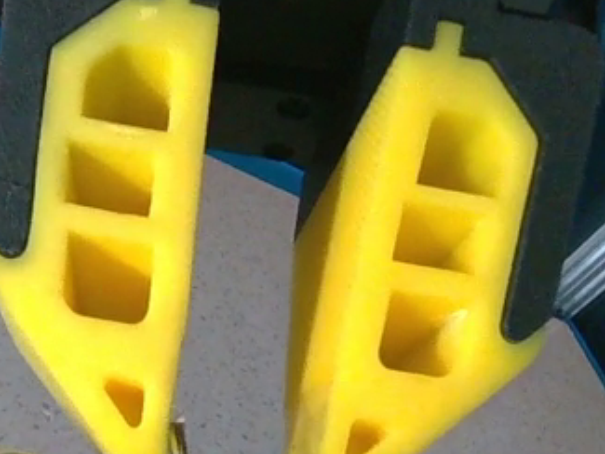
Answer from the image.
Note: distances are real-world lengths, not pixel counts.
The distance separating the spot at column 205, row 384 and the spot at column 510, row 6 is roughly 35.3 centimetres.
The distance separating the spot at column 367, row 358 and the spot at column 438, row 10 is roughly 4.4 centimetres.
The distance separating the spot at column 263, row 432 and the spot at column 276, row 261 is roughly 18.5 centimetres.
The distance between the lens and the spot at column 205, row 384 is 42.1 centimetres.
From the viewpoint of this photo, the spot at column 276, row 261 is 57.9 centimetres away.
Looking through the camera, the spot at column 510, row 6 is about 10.0 centimetres away.
The depth of the spot at column 367, row 358 is 9.1 centimetres.
The distance from the camera to the spot at column 438, row 10 is 9.8 centimetres.
